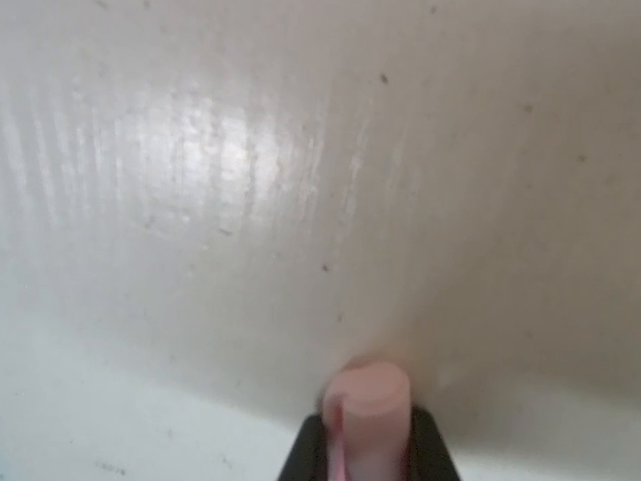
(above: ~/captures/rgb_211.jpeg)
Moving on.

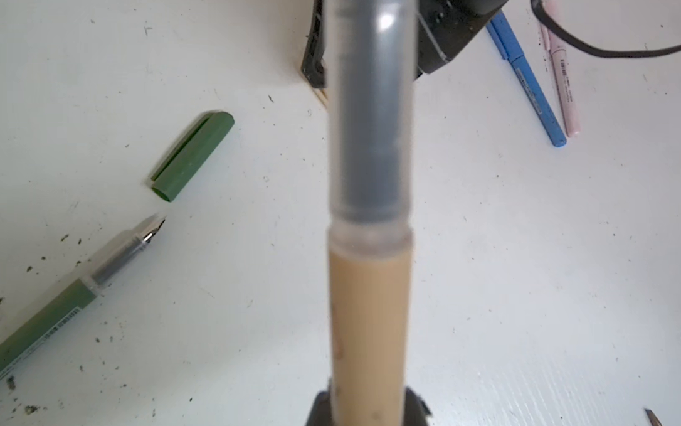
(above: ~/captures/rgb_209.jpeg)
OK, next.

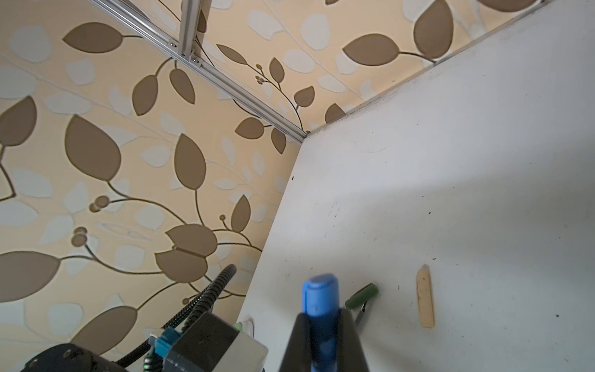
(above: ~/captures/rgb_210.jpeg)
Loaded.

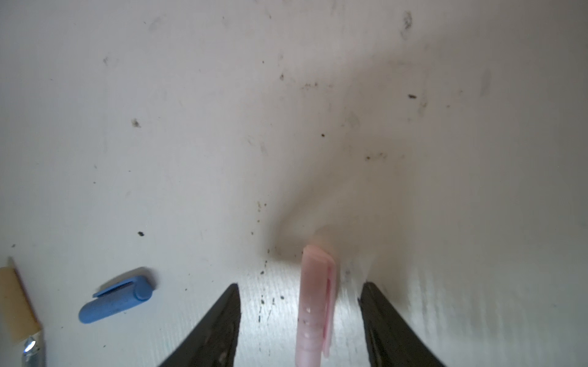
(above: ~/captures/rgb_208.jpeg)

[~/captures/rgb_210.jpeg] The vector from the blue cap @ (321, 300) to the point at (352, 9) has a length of 0.491 metres.
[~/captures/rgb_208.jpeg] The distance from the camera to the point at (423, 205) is 0.092 metres.
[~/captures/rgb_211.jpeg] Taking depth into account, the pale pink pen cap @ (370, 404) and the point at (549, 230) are 0.044 metres apart.
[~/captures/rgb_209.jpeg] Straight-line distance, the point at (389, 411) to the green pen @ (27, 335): 0.195 metres.
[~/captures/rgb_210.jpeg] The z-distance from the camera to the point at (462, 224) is 0.258 metres.
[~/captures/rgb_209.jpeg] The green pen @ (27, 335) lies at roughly 0.197 metres from the camera.
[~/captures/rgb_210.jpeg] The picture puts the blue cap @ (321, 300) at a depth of 0.086 metres.
